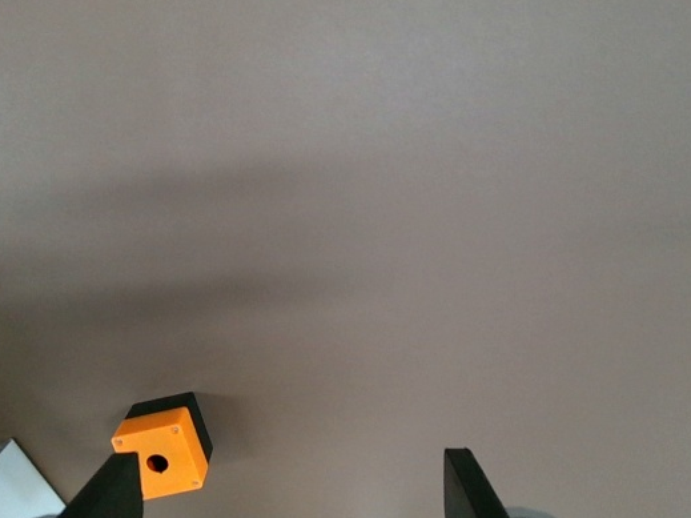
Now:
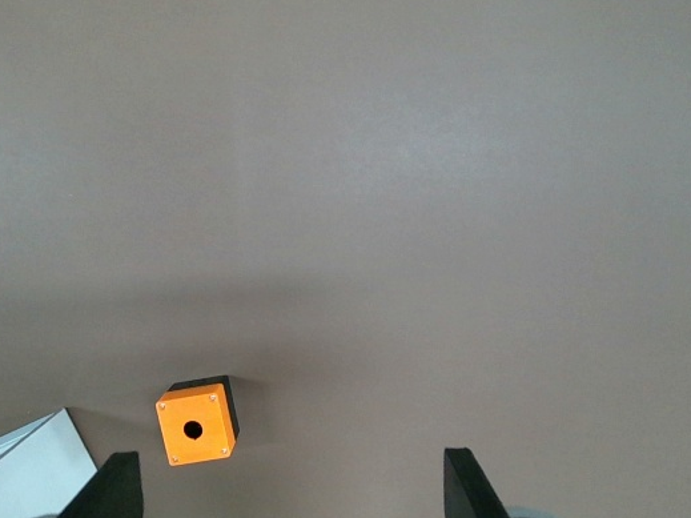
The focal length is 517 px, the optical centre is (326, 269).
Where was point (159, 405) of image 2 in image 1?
[115, 440]
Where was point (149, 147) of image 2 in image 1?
[62, 134]
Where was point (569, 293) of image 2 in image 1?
[578, 276]
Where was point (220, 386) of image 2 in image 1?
[184, 411]
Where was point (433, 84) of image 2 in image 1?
[413, 31]
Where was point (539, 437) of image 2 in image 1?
[543, 429]
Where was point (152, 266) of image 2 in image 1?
[88, 278]
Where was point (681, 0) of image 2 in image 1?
out of view
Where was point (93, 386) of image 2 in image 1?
[41, 414]
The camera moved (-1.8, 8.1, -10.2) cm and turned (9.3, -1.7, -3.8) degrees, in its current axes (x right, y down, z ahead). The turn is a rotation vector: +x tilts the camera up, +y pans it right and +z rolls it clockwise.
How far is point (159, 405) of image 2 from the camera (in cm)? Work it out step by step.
Same point in image 1: (115, 440)
Lens distortion: small
Without the rotation = (115, 440) rotated by (-9.3, 1.7, 3.8) degrees = (105, 521)
Shift in y = 521 - 405 = 116 px
Pixels from centre = 521 - 269 = 252 px
Depth = (focal length × move down - pixels from centre × move ahead) / shift = (517 × 8.1 - 252 × (-10.2)) / 116 = (4187.7 - (-2570.4)) / 116 = 6758.1 / 116 = 58.3 cm
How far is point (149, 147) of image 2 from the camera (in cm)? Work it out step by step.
Same point in image 1: (62, 134)
Lens distortion: small
Without the rotation = (62, 134) rotated by (-9.3, 1.7, 3.8) degrees = (95, 206)
Shift in y = 206 - 147 = 59 px
Pixels from centre = 206 - 269 = -63 px
Depth = (focal length × move down - pixels from centre × move ahead) / shift = (517 × 8.1 - (-63) × (-10.2)) / 59 = (4187.7 - 642.6) / 59 = 3545.1 / 59 = 60.1 cm
